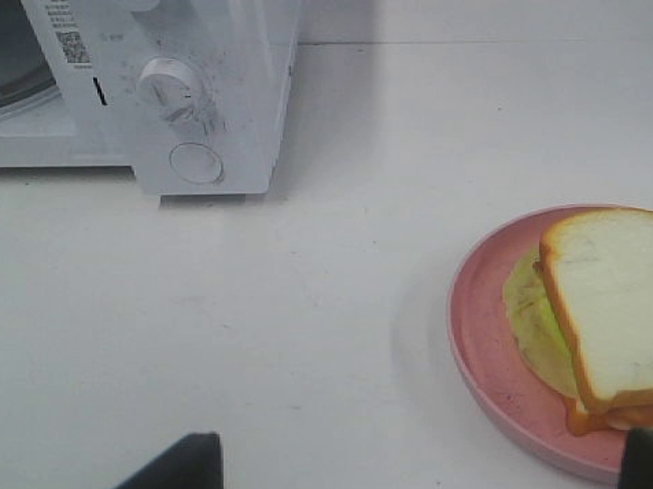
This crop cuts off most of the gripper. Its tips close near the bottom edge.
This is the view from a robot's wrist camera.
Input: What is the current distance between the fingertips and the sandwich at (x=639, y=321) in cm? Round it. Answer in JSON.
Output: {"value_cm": 29}
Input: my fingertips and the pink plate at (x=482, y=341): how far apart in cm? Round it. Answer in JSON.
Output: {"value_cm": 31}
